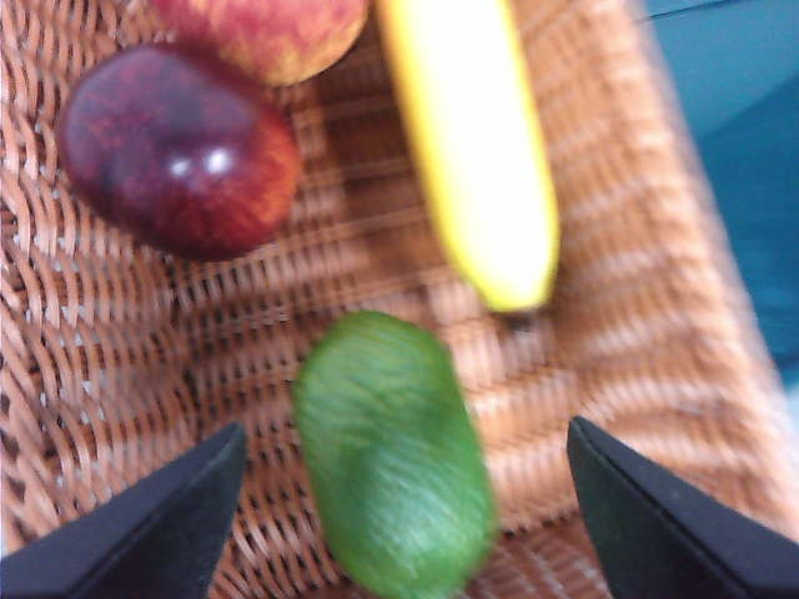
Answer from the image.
> alignment move for the smooth yellow banana near (476, 149) in millimeters? No need to be exact. Say it as you would aloud.
Right: twenty millimetres, up: fifty-three millimetres
> alignment move for the dark maroon round fruit near (180, 149) in millimeters? No need to be exact. Say it as you would aloud.
Left: sixty-two millimetres, up: fifty-six millimetres
> alignment move for the avocado near (393, 459) in millimeters? No need to be exact. Say it as you would aloud.
Left: five millimetres, down: eighteen millimetres
> Going 40 millimetres along the direction the fingers point: short of the smooth yellow banana near (476, 149) still? Yes or no?
Yes
